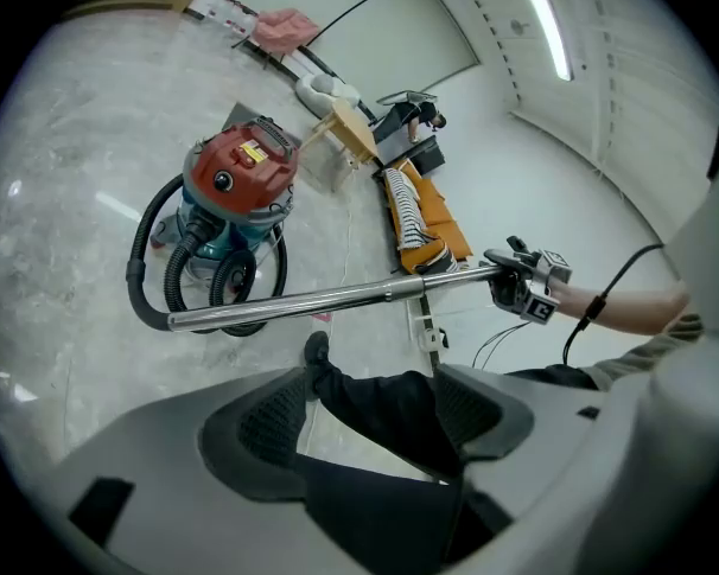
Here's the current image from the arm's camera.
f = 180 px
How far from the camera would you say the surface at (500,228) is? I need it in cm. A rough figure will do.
158 centimetres.
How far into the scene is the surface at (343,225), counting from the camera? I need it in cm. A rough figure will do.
131 centimetres.
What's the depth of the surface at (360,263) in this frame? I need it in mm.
1299 millimetres.
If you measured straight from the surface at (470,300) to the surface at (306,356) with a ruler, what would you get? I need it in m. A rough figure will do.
1.62 metres.
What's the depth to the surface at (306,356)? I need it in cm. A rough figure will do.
69 centimetres.
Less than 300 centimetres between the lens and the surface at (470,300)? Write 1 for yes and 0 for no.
1
